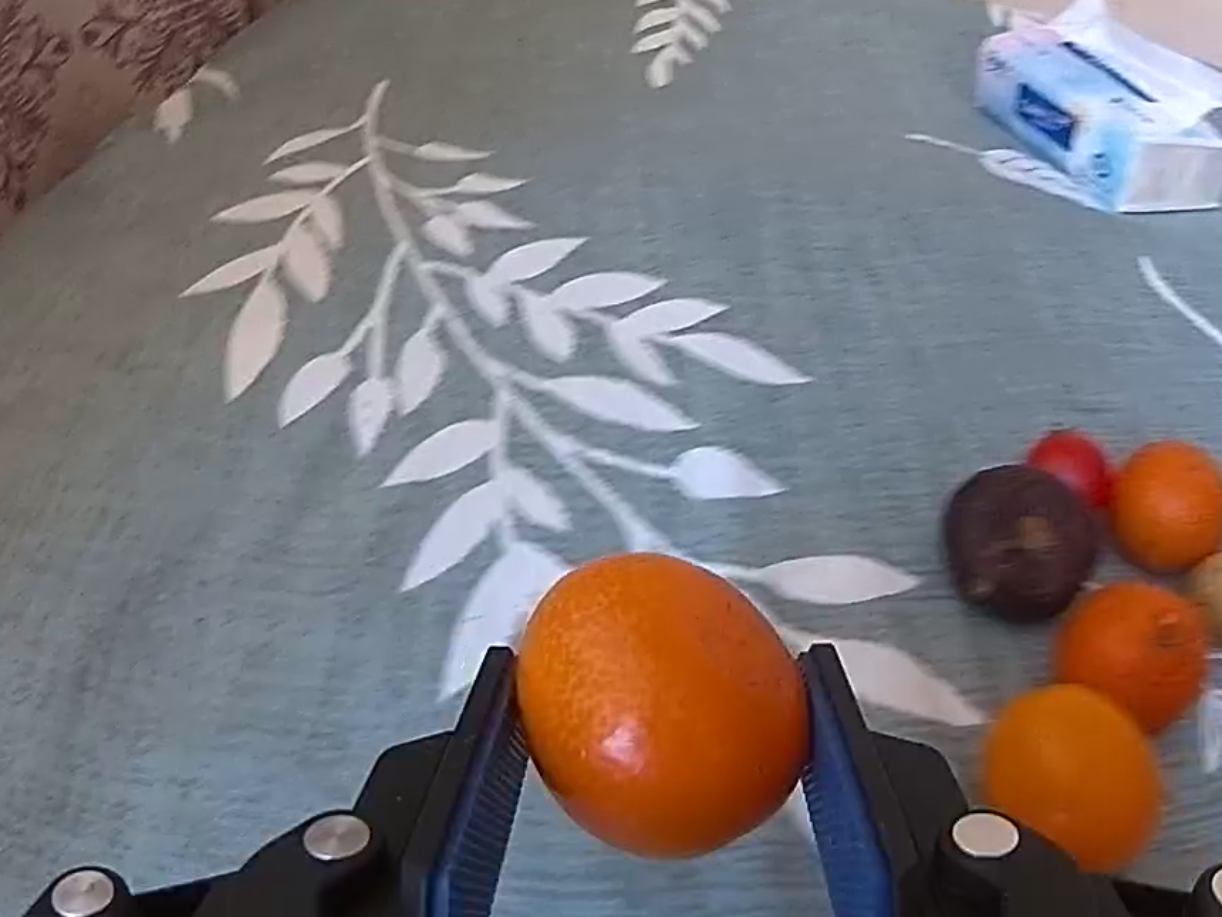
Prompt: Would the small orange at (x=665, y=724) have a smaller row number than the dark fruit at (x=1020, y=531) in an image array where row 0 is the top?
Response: no

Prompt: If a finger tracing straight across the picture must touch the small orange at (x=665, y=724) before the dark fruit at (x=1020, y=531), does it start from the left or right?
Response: left

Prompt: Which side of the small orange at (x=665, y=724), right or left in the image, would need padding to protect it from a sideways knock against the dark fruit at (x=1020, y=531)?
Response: right

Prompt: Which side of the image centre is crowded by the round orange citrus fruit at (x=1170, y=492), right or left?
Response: right

